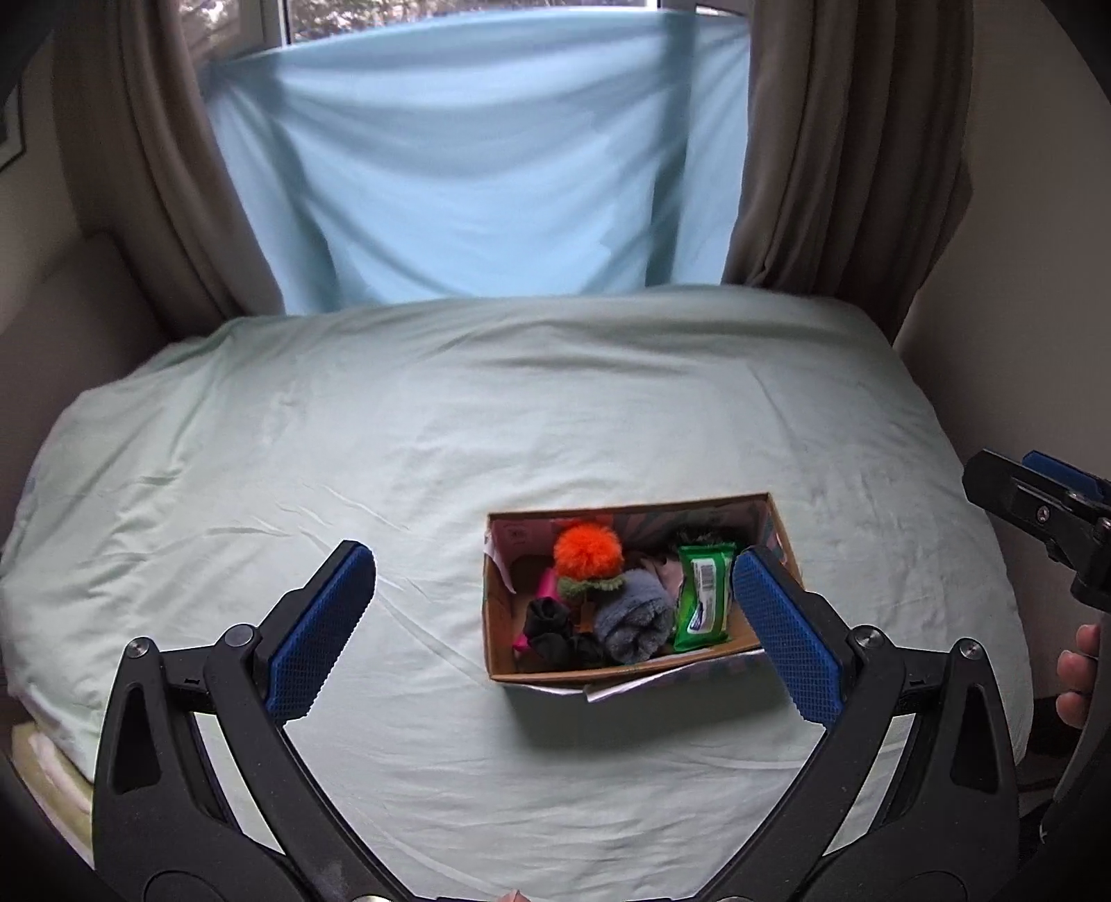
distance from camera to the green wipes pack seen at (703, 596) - 37.3 centimetres
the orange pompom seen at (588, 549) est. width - 6.8 centimetres
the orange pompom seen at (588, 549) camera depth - 40.6 centimetres
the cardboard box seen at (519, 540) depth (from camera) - 45.0 centimetres
